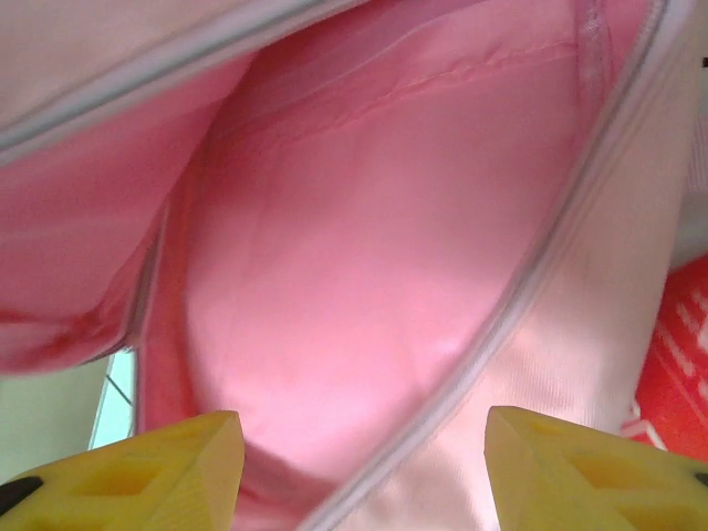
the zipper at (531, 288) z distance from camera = 14.3 cm
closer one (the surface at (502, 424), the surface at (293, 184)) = the surface at (502, 424)
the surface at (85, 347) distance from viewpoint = 23.8 cm
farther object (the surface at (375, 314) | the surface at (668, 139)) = the surface at (375, 314)
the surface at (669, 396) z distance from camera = 14.3 cm
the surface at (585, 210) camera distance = 13.7 cm
